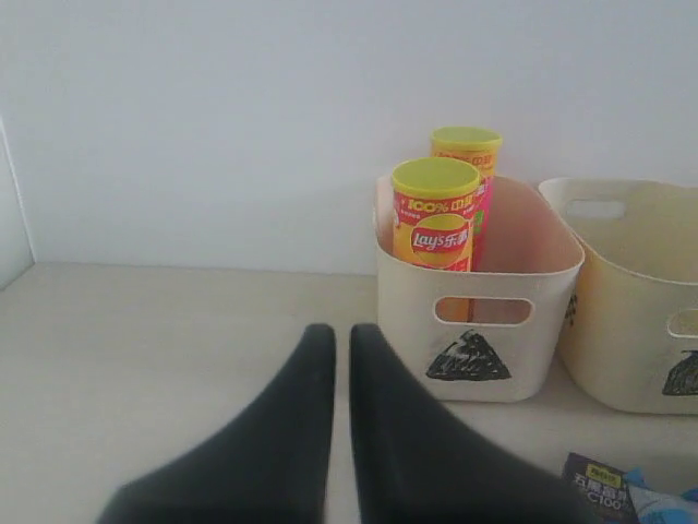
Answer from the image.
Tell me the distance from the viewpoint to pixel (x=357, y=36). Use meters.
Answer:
0.587
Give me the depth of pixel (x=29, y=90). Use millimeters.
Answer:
632
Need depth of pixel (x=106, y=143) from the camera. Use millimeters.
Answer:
656
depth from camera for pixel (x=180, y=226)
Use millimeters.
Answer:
699
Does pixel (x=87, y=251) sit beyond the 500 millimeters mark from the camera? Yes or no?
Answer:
yes
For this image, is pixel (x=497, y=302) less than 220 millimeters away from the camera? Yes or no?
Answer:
no
